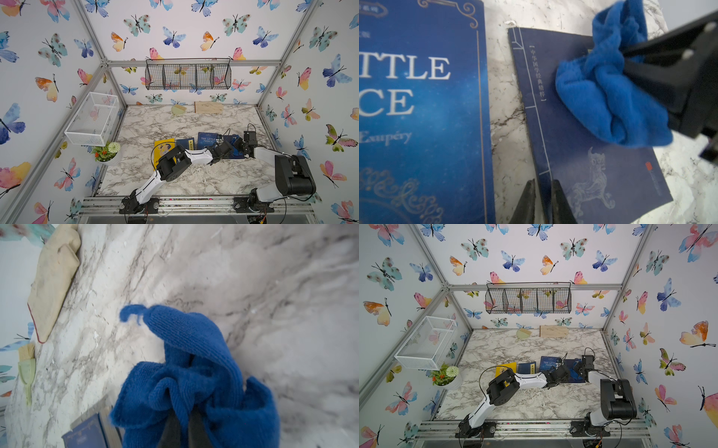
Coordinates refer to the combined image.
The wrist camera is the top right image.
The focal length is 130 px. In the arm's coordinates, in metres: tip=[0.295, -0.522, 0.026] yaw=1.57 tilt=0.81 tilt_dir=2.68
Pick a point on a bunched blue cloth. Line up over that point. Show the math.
Bunched blue cloth: pixel (607, 97)
Where the gripper would land: (538, 184)
Gap right in the picture ≈ 0.045 m
Gap up in the picture ≈ 0.062 m
Picture right, in the arm's axes = (cos(yaw), sin(yaw)) = (cos(1.57), sin(1.57)) = (0.001, 1.000)
Picture up, in the arm's axes = (-sin(yaw), cos(yaw)) = (-1.000, 0.001)
Move = gap right · picture right + gap up · picture up = 0.045 · (0.001, 1.000) + 0.062 · (-1.000, 0.001) = (-0.062, 0.045) m
New position = tip + move = (0.295, -0.522) + (-0.062, 0.045) = (0.233, -0.477) m
Distance to move = √((-0.062)² + 0.045²) = 0.077 m
Already lined up (within 0.02 m)? 0.077 ≥ 0.02, so no
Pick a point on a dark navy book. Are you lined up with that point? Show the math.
Dark navy book: pixel (582, 135)
Where the gripper would land: (538, 184)
Gap right in the picture ≈ 0.043 m
Gap up in the picture ≈ 0.035 m
Picture right, in the arm's axes = (cos(yaw), sin(yaw)) = (cos(1.57), sin(1.57)) = (0.001, 1.000)
Picture up, in the arm's axes = (-sin(yaw), cos(yaw)) = (-1.000, 0.001)
Move = gap right · picture right + gap up · picture up = 0.043 · (0.001, 1.000) + 0.035 · (-1.000, 0.001) = (-0.035, 0.043) m
New position = tip + move = (0.295, -0.522) + (-0.035, 0.043) = (0.260, -0.479) m
Distance to move = √((-0.035)² + 0.043²) = 0.055 m
Lined up (within 0.02 m)? 0.055 ≥ 0.02, so no
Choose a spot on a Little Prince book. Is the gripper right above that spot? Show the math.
Little Prince book: pixel (427, 97)
Where the gripper would land: (538, 184)
Gap right in the picture ≈ -0.076 m
Gap up in the picture ≈ 0.054 m
Picture right, in the arm's axes = (cos(yaw), sin(yaw)) = (cos(1.57), sin(1.57)) = (0.001, 1.000)
Picture up, in the arm's axes = (-sin(yaw), cos(yaw)) = (-1.000, 0.001)
Move = gap right · picture right + gap up · picture up = -0.076 · (0.001, 1.000) + 0.054 · (-1.000, 0.001) = (-0.054, -0.076) m
New position = tip + move = (0.295, -0.522) + (-0.054, -0.076) = (0.241, -0.598) m
Distance to move = √((-0.054)² + (-0.076)²) = 0.093 m
Lined up (within 0.02 m)? 0.093 ≥ 0.02, so no
